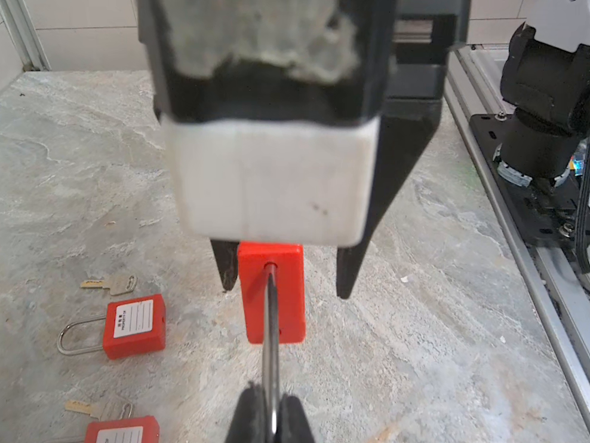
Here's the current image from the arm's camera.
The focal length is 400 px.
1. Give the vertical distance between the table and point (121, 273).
It's 0.0 centimeters up.
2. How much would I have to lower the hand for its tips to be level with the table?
The drop is 20.9 centimeters.
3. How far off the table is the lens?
It's 30.9 centimeters up.
